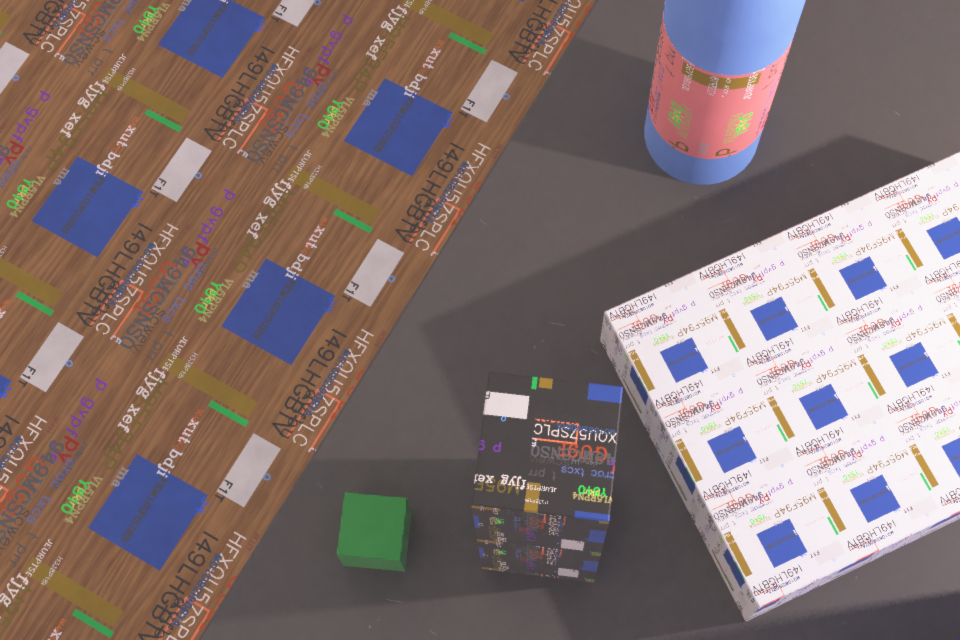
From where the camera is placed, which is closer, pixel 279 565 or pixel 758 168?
pixel 279 565

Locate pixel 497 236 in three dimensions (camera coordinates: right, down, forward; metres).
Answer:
(0.011, -0.055, 0.984)

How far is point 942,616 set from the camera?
0.896 m

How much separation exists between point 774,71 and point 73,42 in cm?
115.2

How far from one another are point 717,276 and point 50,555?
3.117 ft

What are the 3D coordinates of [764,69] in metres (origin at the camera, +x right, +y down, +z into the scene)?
(0.161, -0.142, 0.853)

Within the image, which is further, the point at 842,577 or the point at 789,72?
the point at 789,72

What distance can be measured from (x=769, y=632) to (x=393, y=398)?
0.270 metres

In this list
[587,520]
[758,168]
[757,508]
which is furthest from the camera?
[758,168]

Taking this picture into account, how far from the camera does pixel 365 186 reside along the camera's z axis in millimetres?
1724

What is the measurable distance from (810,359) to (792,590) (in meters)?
0.138

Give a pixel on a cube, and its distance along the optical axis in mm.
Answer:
(374, 531), 885 mm

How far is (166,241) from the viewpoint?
1.709m

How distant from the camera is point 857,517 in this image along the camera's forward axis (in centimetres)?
86.0

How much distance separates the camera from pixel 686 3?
0.816m

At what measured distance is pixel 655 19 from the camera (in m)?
1.033

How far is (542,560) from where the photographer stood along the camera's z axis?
0.859m

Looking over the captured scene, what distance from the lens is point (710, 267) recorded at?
2.993 ft
